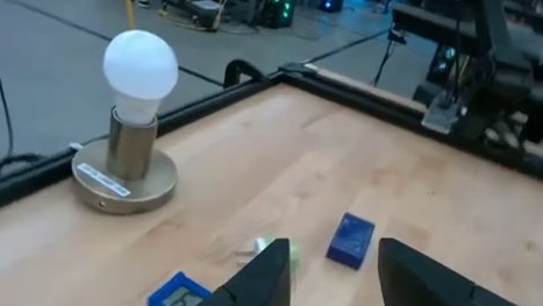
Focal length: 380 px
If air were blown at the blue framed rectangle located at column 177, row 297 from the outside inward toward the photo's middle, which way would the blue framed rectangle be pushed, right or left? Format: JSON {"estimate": "right"}
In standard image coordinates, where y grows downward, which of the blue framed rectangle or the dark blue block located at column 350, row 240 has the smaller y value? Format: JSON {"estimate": "the dark blue block"}
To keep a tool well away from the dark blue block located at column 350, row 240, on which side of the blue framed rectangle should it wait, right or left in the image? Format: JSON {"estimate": "left"}
